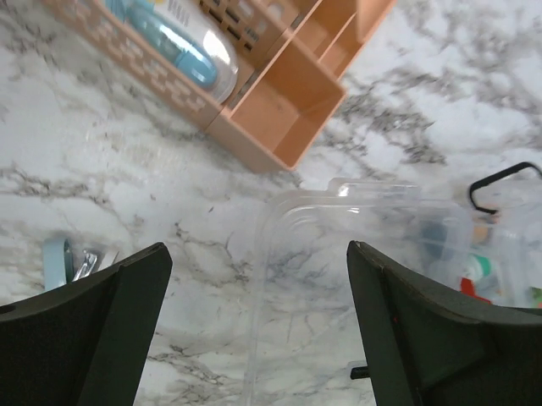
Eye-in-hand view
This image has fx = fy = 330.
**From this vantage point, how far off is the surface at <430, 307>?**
Maybe 7.6 centimetres.

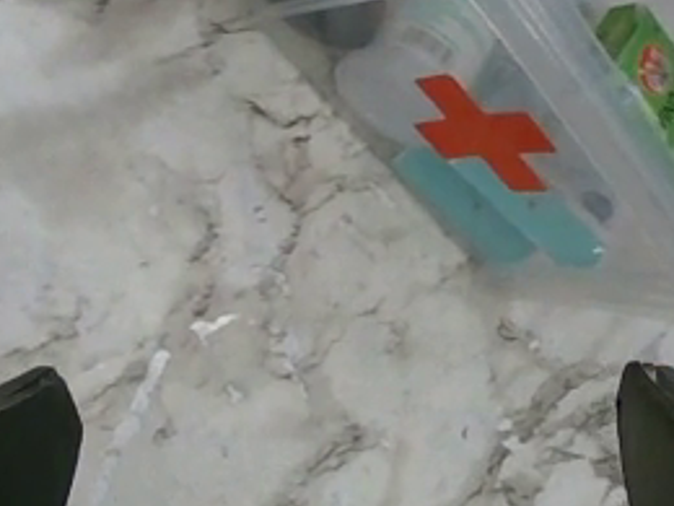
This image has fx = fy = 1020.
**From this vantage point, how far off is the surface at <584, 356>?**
Maybe 46.9 centimetres.

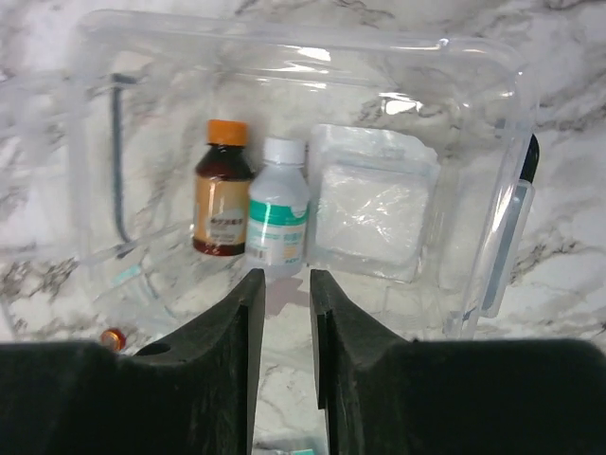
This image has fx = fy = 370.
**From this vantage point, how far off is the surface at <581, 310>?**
Maybe 27.1 centimetres.

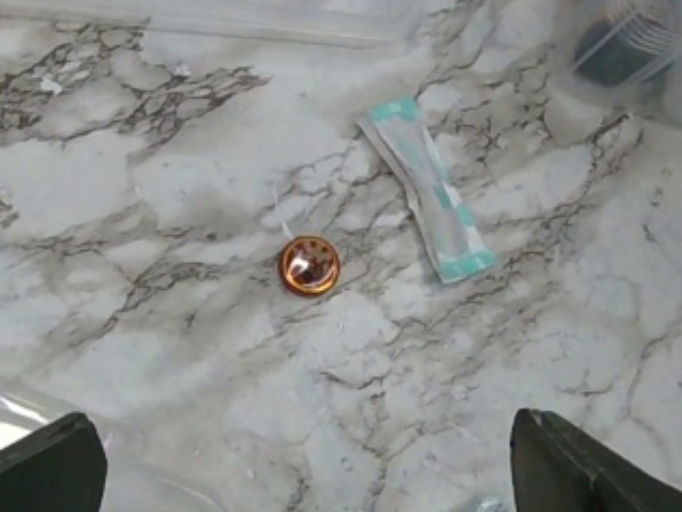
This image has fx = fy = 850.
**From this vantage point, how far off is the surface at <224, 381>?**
Maybe 34.0 centimetres.

